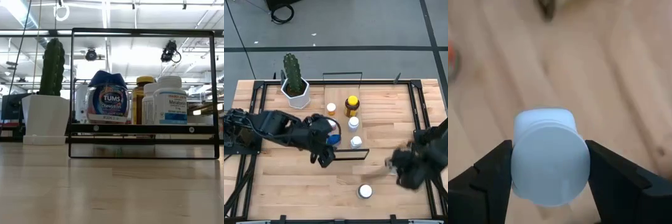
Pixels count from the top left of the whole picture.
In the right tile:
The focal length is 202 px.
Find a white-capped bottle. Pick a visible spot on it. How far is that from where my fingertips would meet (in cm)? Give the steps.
Where the fingertips would meet: at (551, 148), depth ≈ 10.9 cm
White-capped bottle: at (550, 163), depth ≈ 9.2 cm
Forward = object depth - fingertip depth = 9.2 - 10.9 = -1.7 cm
Right of the fingertips ≈ -0.2 cm
Down from the fingertips ≈ 0.4 cm
Distance = √(forward² + right² + down²) = √((-1.7)² + (-0.2)² + 0.4²) = 1.8 cm
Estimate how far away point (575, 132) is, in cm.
9.2
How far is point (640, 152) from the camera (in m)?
0.29
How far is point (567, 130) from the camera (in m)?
0.09
